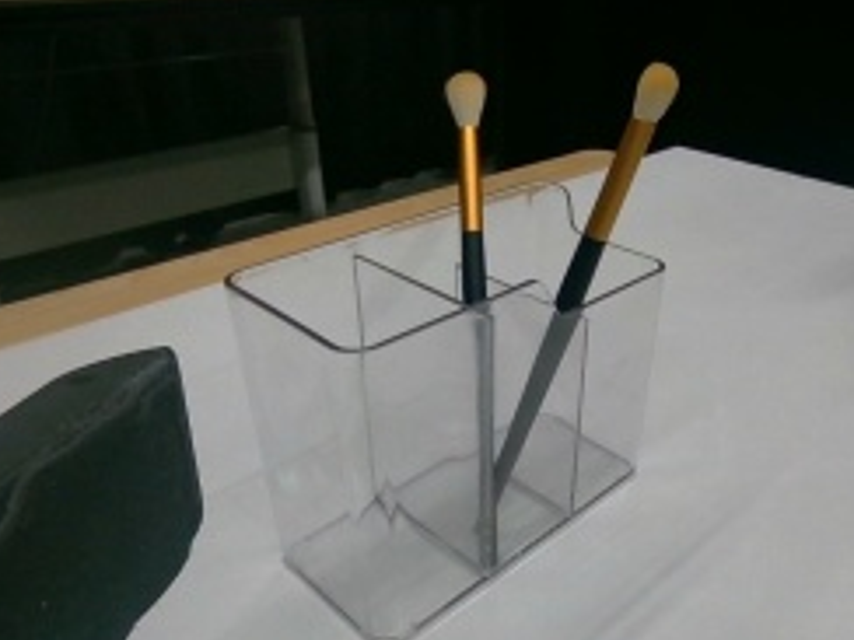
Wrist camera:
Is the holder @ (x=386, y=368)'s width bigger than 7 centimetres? yes
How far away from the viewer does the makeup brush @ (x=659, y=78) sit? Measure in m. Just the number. 0.197
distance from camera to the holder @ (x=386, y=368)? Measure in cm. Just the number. 17.6
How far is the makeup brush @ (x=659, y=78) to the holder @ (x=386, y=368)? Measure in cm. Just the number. 10.4
